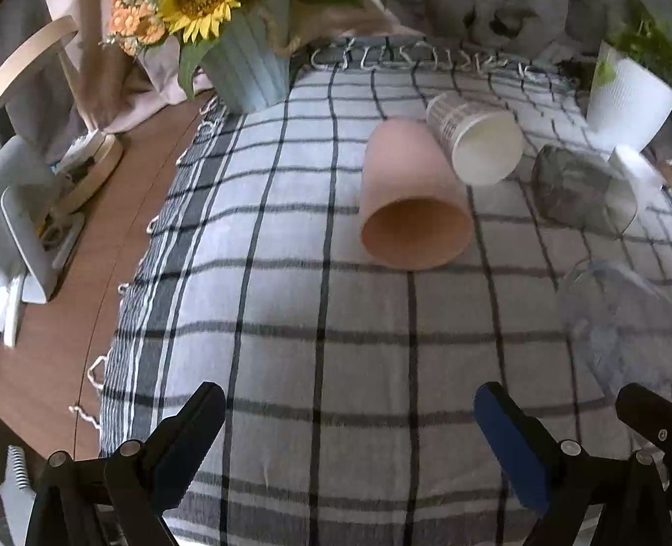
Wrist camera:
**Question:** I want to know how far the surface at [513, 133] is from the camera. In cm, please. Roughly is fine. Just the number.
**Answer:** 21

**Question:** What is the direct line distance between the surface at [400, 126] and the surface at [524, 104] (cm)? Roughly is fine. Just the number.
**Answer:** 30

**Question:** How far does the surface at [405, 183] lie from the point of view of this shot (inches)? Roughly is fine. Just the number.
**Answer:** 7

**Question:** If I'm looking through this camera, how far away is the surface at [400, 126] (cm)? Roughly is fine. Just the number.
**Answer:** 22

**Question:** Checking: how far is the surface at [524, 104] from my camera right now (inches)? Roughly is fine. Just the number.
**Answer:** 13

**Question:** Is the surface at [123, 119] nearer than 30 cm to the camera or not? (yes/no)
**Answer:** no

